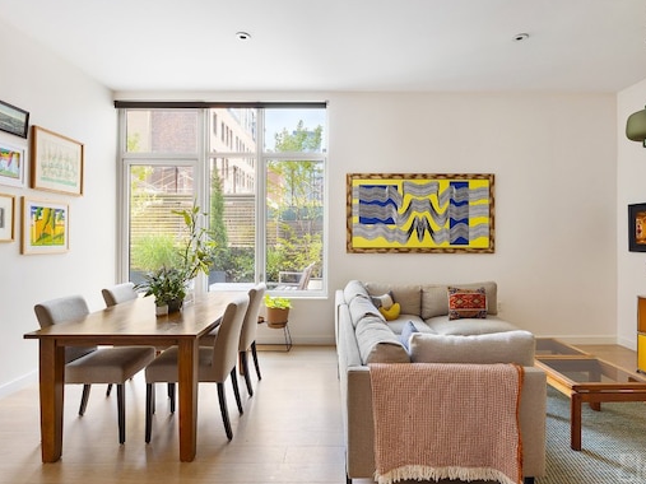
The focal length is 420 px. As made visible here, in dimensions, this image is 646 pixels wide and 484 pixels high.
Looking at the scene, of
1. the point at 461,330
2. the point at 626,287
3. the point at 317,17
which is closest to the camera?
the point at 317,17

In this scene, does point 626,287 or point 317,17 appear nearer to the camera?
point 317,17

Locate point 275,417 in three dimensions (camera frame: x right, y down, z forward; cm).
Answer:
(-33, 125, 304)

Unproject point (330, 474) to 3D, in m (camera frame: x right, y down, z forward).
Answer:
(0.04, 1.26, 2.31)

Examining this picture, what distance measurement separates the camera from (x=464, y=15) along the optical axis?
10.4 ft

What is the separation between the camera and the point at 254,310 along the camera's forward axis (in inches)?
136

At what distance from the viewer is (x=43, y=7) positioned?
3209 millimetres

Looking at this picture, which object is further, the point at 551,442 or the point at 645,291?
the point at 645,291

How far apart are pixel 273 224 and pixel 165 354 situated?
2.57 meters

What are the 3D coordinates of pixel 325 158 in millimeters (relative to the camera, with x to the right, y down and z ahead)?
(36, -1011, 5078)

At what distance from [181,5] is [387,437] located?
3.19 meters

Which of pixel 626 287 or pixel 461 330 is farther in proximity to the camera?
pixel 626 287

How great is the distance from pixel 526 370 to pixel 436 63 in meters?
3.15

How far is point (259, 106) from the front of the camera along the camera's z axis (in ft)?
16.5

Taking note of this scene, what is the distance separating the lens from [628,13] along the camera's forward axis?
3069 millimetres

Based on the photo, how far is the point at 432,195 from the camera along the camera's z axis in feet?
16.2

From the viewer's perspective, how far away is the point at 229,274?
520cm

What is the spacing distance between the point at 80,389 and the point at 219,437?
1.61 metres

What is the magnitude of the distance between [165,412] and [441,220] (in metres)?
3.46

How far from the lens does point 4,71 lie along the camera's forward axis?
3.46 metres

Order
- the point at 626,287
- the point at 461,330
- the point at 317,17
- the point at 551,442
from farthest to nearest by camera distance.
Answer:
the point at 626,287 → the point at 461,330 → the point at 317,17 → the point at 551,442

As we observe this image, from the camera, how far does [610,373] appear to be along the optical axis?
110 inches

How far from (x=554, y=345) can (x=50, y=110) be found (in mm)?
5003
